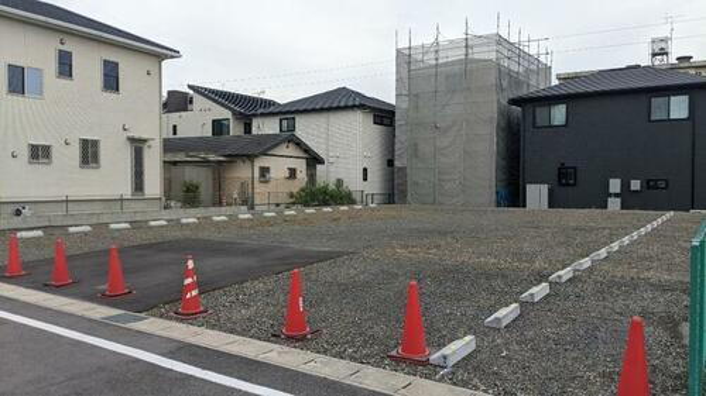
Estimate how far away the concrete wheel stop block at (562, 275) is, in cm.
744.1
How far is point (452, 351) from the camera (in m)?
4.500
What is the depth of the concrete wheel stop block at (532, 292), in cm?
636.3
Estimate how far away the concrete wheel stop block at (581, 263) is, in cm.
828.1
